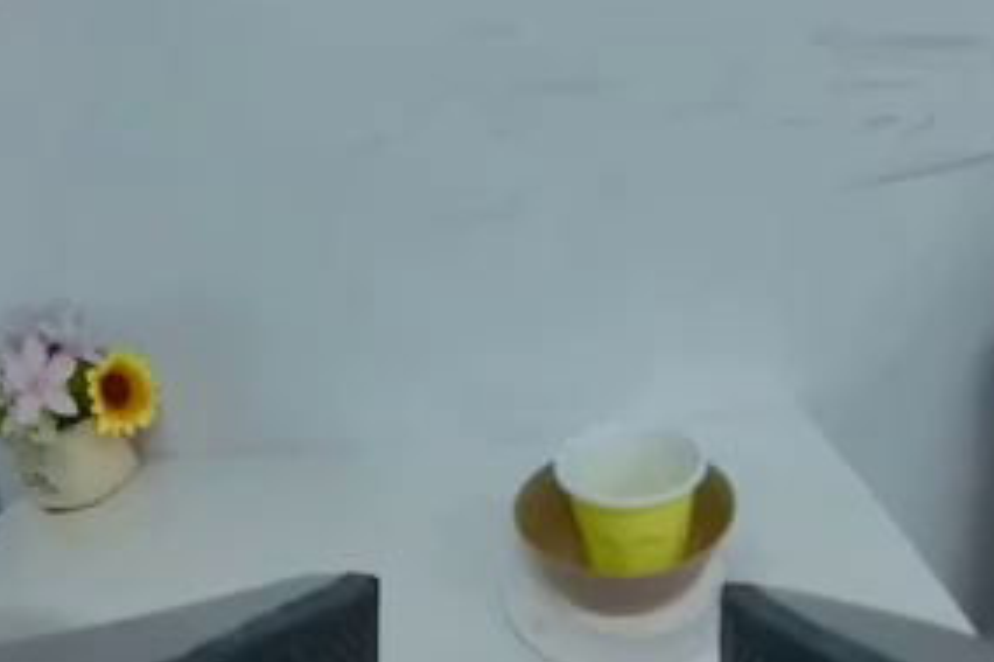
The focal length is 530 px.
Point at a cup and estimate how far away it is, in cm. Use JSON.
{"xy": [631, 478], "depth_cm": 28.5}
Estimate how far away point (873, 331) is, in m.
0.41
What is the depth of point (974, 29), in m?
0.33
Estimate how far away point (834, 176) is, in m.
0.37
